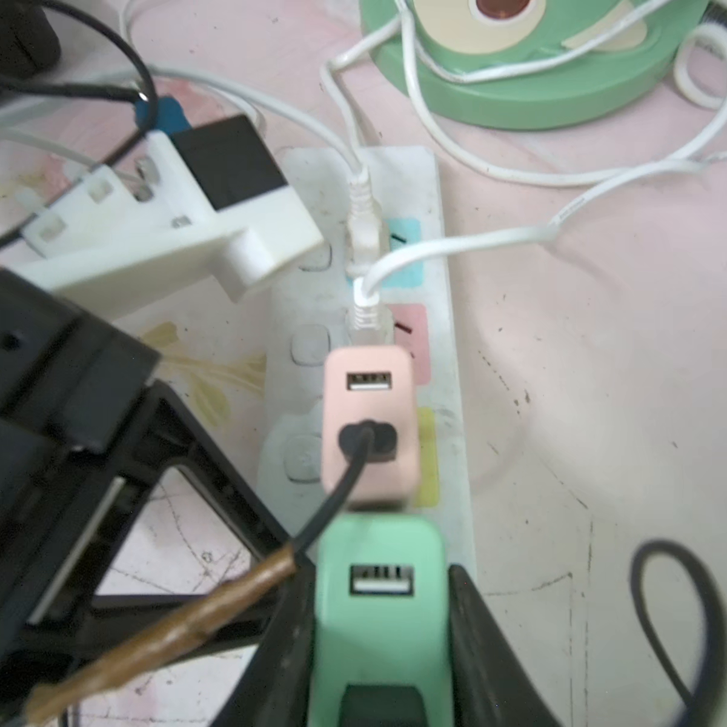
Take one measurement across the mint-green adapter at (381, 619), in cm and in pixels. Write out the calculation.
Actual span ≈ 2.5 cm
Endpoints: (315, 619), (448, 619)
Span in the image = 448 − 315 = 133 px
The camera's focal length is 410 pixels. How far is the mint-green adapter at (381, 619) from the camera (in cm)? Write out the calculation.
Distance = focal length × actual span ÷ span in the image = 410 × 2.5 ÷ 133 = 7.7 cm
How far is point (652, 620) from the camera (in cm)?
15.7
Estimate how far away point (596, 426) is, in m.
0.18
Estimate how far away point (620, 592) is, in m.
0.16
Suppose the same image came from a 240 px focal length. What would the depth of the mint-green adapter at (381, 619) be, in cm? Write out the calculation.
Distance = focal length × actual span ÷ span in the image = 240 × 2.5 ÷ 133 = 4.5 cm
